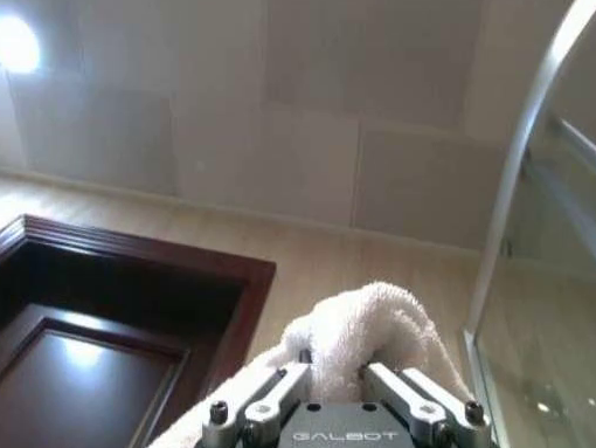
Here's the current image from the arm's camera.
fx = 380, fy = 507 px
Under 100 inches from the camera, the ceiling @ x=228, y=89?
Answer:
Yes
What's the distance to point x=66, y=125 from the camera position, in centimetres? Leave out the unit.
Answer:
134.3
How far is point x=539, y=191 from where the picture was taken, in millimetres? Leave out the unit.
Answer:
670
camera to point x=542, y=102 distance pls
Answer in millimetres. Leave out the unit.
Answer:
690
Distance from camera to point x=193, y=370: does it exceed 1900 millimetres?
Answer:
No
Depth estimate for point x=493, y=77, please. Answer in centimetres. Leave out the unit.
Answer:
101.8
